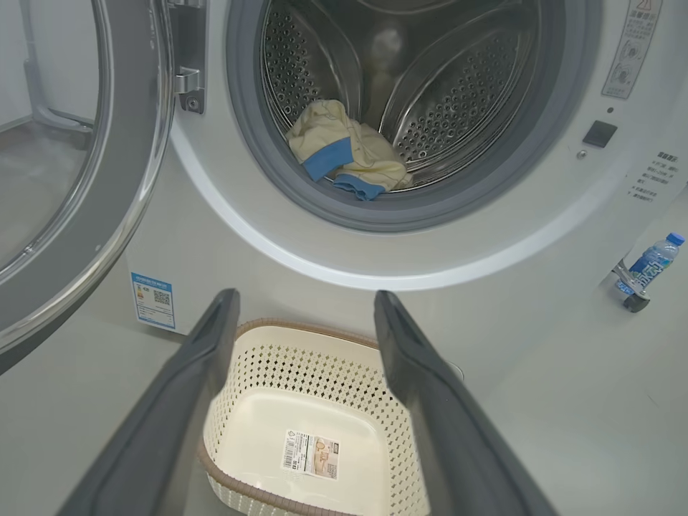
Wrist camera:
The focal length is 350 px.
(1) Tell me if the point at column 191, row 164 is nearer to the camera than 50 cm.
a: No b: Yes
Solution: b
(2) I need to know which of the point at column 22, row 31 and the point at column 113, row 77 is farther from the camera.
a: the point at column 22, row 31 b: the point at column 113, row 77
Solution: b
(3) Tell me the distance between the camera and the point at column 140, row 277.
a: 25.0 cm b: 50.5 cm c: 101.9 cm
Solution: b
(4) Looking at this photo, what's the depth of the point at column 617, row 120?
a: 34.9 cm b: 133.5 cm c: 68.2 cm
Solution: a
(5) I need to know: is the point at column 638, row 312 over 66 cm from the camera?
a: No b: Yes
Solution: b
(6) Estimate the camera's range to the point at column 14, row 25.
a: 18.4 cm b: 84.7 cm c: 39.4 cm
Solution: a
